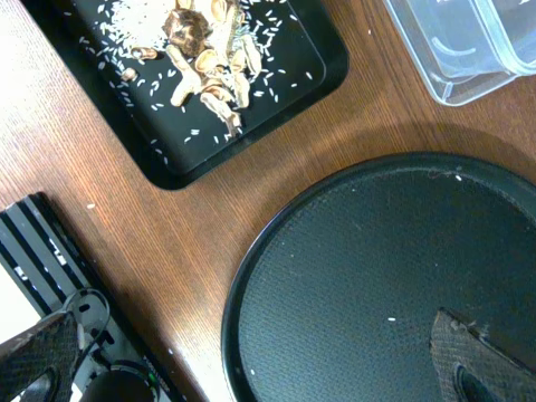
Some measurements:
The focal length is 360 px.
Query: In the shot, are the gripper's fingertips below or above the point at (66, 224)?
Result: below
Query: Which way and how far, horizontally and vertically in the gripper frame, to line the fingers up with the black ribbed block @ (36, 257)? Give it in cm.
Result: left by 20.7 cm, then down by 12.2 cm
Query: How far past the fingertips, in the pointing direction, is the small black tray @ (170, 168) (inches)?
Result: 9.4 in
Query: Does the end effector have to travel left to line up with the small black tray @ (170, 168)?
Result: yes
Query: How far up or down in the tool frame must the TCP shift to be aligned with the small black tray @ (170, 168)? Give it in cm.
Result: down by 4.6 cm
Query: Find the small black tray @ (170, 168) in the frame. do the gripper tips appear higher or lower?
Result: lower
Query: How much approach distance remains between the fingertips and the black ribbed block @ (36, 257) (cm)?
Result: 20.6 cm
